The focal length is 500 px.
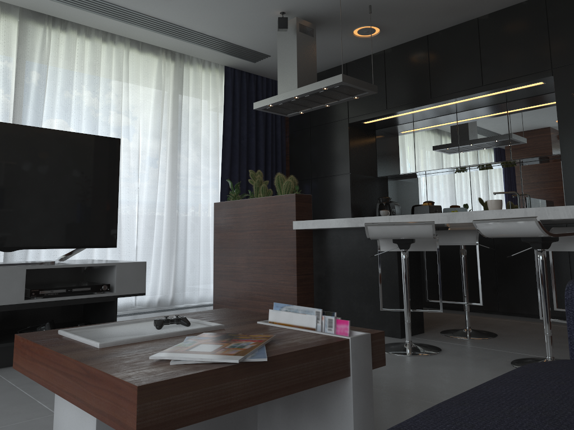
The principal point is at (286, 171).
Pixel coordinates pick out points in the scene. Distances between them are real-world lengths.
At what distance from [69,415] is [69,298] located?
1.41m

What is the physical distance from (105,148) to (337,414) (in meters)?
2.33

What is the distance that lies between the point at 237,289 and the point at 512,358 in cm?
215

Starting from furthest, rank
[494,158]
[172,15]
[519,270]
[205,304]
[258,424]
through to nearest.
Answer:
[205,304], [494,158], [172,15], [519,270], [258,424]

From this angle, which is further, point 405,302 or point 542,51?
point 542,51

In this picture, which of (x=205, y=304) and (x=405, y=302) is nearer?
(x=405, y=302)

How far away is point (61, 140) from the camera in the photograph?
296cm

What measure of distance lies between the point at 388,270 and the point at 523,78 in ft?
6.72

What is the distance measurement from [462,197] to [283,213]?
223 centimetres

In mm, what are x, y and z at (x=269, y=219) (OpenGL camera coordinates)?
(-132, -374, -3831)

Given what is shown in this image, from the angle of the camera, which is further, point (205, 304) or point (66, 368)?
point (205, 304)

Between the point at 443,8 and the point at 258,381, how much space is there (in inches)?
151

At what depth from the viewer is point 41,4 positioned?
402 cm

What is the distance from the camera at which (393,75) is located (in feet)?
16.3

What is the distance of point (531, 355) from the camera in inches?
103

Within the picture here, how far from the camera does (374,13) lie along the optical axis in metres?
4.27

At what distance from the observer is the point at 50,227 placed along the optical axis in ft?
9.38

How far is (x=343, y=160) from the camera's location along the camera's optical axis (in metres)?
5.34

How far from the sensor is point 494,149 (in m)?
4.63

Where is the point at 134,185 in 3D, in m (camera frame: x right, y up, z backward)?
(-1.44, -0.13, -4.67)

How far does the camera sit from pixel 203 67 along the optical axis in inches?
213

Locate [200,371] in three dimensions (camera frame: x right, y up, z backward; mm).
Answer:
(-183, -426, -1050)

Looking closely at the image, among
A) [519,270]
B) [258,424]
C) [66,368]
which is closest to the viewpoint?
[66,368]
